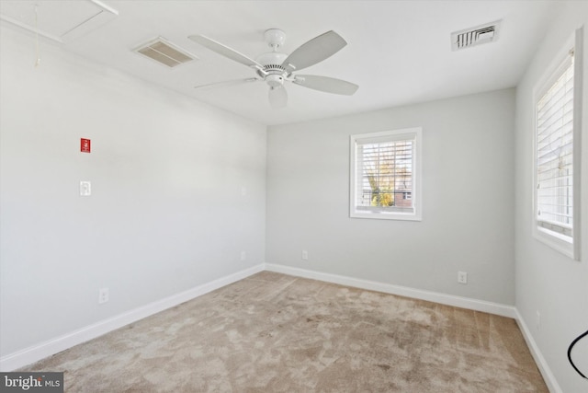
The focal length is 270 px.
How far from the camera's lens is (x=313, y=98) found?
3174 millimetres

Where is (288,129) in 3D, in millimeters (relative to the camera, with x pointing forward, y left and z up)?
(4336, 81, 1074)

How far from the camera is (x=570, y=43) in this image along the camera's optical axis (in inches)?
57.7

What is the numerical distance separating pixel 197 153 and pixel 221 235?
1.14m

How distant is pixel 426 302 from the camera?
3211 mm

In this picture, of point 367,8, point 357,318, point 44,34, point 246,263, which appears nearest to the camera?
point 367,8

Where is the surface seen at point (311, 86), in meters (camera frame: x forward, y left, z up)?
(2.09, -0.14, 0.84)

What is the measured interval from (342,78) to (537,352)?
2.72 metres

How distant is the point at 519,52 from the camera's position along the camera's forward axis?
7.04ft

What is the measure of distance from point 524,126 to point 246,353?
3.14 metres

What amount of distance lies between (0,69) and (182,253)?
7.03 ft

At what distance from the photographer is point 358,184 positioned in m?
3.83

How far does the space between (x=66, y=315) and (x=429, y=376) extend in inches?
112

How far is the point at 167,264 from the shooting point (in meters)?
3.02

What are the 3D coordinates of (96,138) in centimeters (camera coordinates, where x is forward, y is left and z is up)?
(240, 175, 51)

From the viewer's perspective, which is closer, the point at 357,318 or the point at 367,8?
the point at 367,8

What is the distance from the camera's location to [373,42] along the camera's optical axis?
6.64 feet

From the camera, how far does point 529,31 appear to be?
73.8 inches

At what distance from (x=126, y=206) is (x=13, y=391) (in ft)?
4.81

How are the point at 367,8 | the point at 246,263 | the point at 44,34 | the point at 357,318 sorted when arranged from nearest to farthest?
the point at 367,8, the point at 44,34, the point at 357,318, the point at 246,263

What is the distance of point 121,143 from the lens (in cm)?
259

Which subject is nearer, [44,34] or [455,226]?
[44,34]
